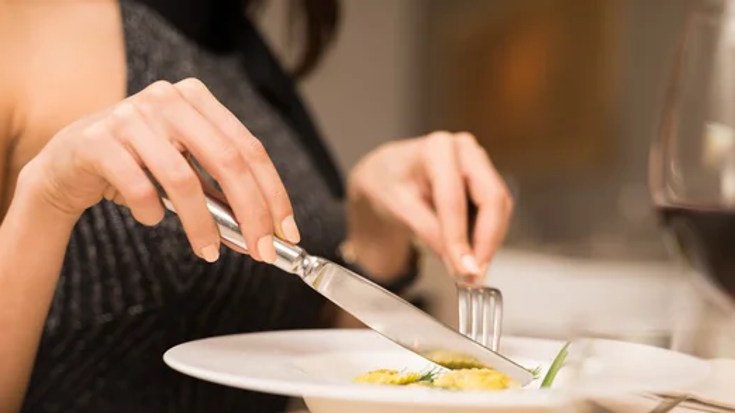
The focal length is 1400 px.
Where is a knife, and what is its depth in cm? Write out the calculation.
Pixel: (366, 299)
Edge pixels: (161, 195), (530, 381)
Apparent span = √((530 - 161)² + (381 - 195)²) = 413 px
Physical span ≈ 21.0 cm
Depth = focal length × physical span / apparent span = 1400 × 21.0 / 413 = 71.2 cm
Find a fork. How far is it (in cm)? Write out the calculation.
Pixel: (480, 313)
Edge pixels: (470, 284), (494, 351)
Apparent span = √((494 - 470)² + (351 - 284)²) = 71 px
Physical span ≈ 4.1 cm
Depth = focal length × physical span / apparent span = 1400 × 4.1 / 71 = 80.8 cm
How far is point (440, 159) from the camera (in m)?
0.983
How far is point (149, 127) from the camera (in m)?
0.704
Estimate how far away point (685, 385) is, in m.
0.529
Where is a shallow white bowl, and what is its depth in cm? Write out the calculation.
Pixel: (417, 410)
Edge pixels: (168, 364), (700, 377)
Apparent span = √((700 - 168)² + (377 - 364)²) = 532 px
Physical span ≈ 24.8 cm
Depth = focal length × physical span / apparent span = 1400 × 24.8 / 532 = 65.3 cm
